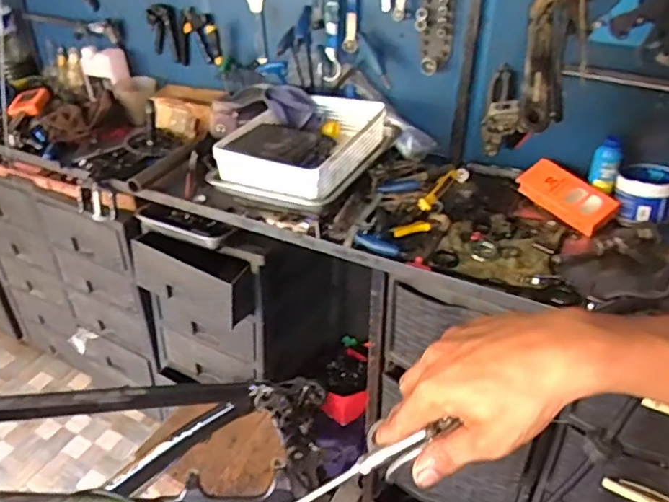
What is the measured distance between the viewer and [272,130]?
1.198m

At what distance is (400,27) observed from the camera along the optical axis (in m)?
1.210

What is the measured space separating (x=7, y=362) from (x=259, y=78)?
139.0 cm

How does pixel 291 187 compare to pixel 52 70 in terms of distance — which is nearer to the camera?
pixel 291 187

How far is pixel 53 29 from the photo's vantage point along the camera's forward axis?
1.669 m

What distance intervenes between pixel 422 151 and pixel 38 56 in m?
1.247

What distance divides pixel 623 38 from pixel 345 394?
1.039m

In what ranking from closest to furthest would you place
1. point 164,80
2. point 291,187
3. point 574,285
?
1. point 574,285
2. point 291,187
3. point 164,80

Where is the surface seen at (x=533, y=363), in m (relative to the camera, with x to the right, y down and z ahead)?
(0.122, 0.069, 0.360)

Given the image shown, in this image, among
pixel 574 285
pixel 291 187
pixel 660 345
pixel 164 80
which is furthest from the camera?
pixel 164 80

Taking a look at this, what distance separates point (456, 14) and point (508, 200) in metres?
0.389

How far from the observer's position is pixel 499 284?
98.4 cm

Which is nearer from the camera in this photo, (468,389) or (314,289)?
(468,389)

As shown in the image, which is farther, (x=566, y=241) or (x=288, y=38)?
(x=288, y=38)

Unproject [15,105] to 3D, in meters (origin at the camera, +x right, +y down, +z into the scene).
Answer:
(-0.887, -0.404, 1.535)

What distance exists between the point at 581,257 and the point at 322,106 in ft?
2.075

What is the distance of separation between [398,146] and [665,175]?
0.533 metres

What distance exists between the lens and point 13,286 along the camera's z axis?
1.847 m

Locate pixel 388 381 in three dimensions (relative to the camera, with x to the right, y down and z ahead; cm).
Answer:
(10.8, 26.7, 117.3)

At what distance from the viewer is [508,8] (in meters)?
1.122

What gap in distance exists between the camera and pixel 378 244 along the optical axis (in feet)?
3.433

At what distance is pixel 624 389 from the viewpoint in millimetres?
364

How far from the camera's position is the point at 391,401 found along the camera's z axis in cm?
117.6
